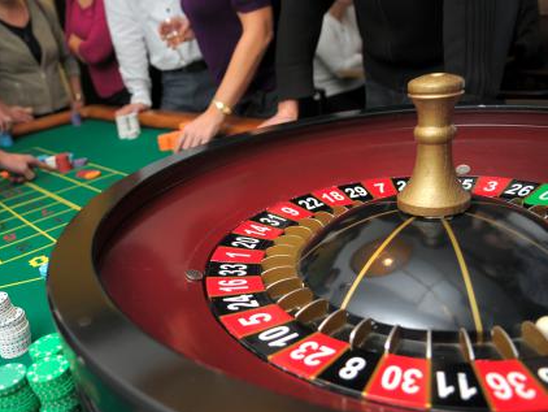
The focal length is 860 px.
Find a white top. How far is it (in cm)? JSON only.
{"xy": [338, 55], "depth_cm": 365.9}
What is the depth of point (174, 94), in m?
3.554
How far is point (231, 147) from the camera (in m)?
1.875
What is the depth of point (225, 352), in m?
1.415
